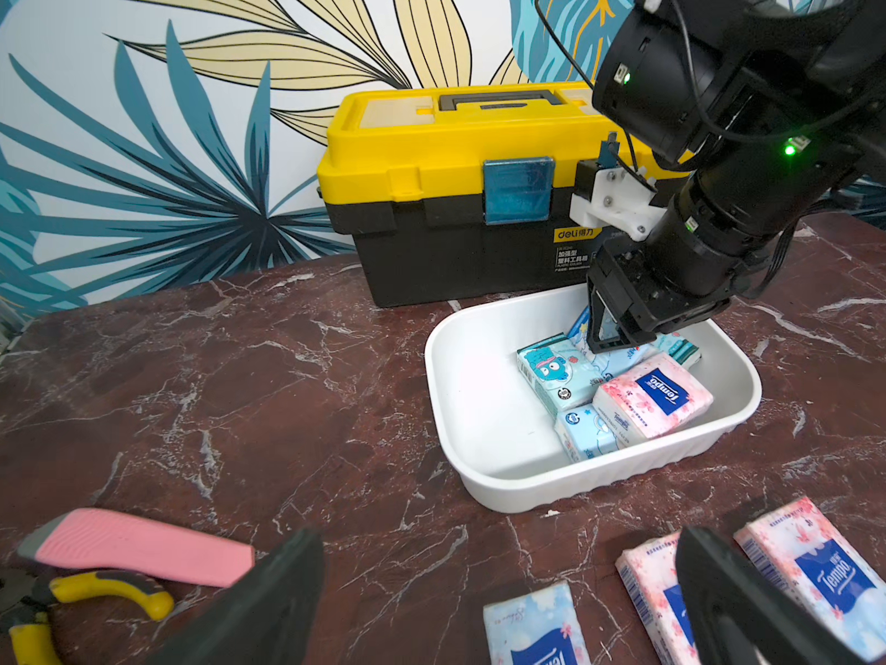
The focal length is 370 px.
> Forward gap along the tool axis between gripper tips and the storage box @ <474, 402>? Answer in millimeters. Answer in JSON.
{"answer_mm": 215}
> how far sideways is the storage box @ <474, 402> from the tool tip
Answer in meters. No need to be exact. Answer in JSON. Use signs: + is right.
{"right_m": -0.02}
